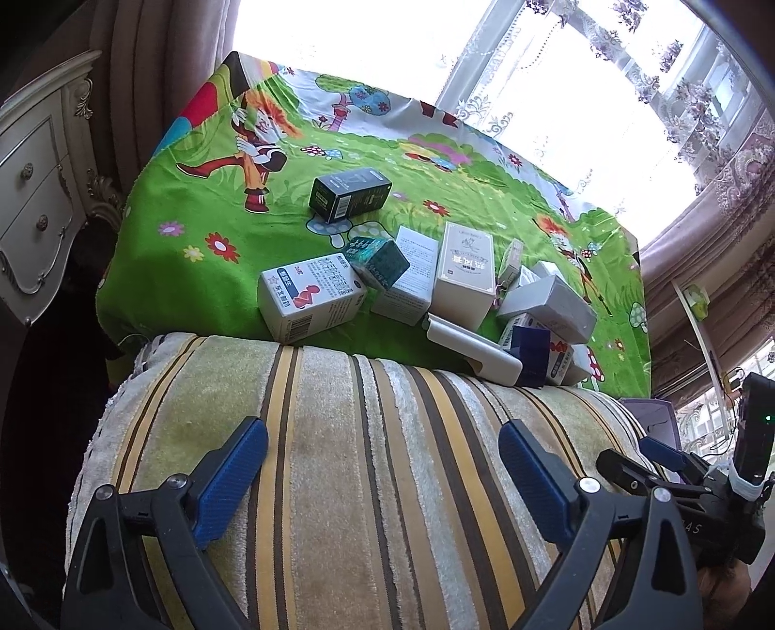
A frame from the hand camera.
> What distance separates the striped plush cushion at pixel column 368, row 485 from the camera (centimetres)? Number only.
10.6
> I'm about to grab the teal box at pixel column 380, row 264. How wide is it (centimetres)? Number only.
3.5
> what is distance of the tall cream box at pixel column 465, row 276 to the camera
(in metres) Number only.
0.238
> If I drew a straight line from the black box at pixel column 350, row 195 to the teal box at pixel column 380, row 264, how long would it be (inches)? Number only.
4.8
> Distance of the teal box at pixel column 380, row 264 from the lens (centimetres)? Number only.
20.3
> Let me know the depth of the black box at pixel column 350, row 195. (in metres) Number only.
0.278
